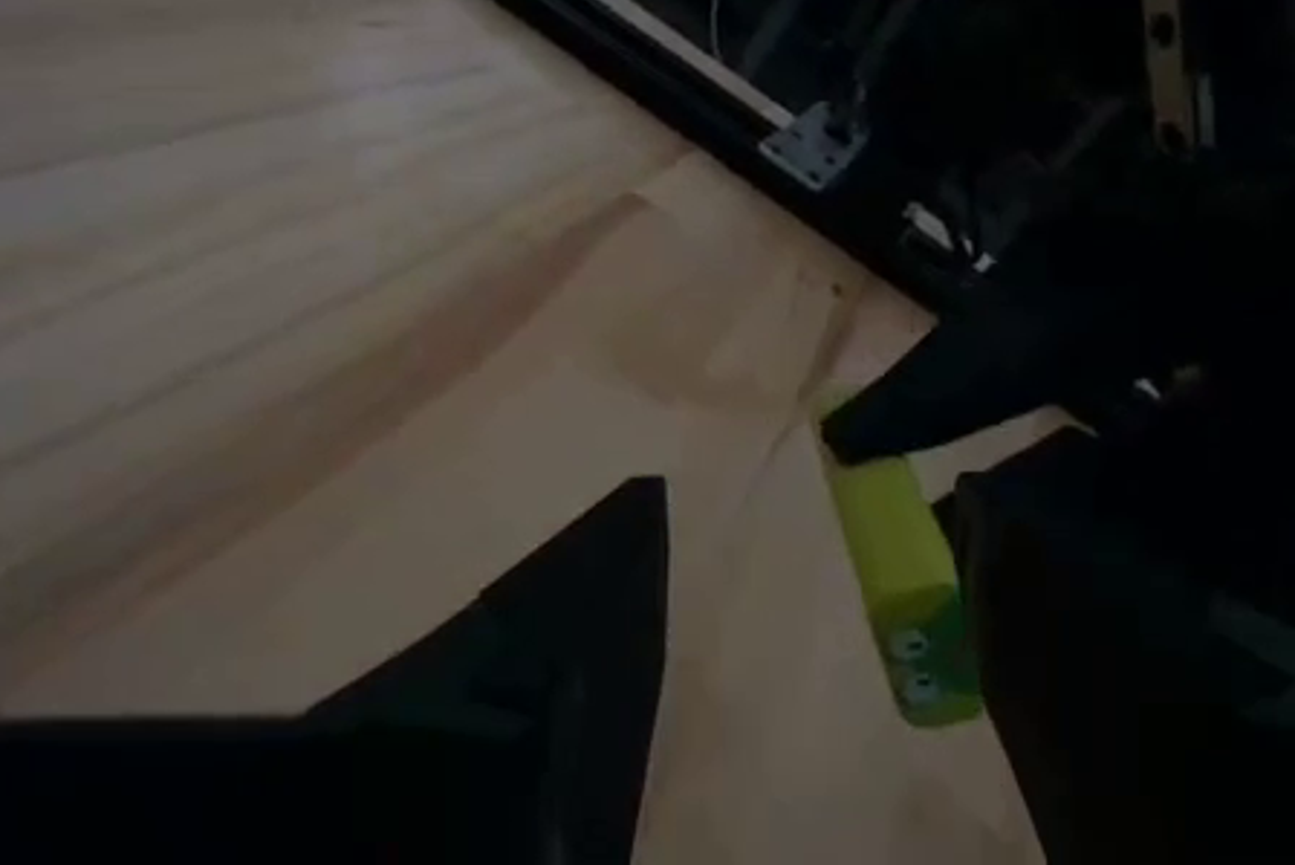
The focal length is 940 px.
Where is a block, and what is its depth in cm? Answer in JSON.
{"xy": [900, 582], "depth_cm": 13.4}
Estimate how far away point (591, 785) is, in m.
0.070
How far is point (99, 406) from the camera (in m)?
0.252
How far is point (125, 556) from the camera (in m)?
0.227
